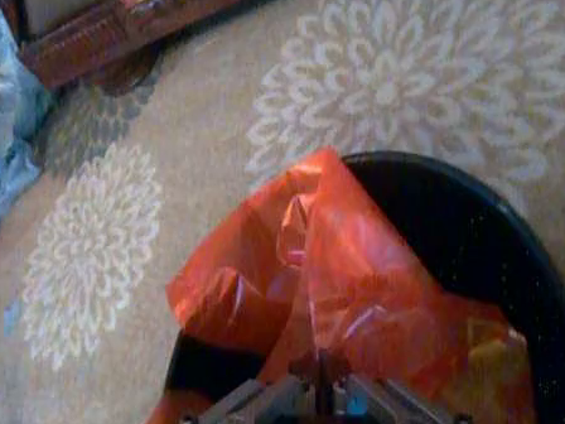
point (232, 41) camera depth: 790 mm
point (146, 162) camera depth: 769 mm
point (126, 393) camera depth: 591 mm
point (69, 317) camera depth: 704 mm
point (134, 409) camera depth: 575 mm
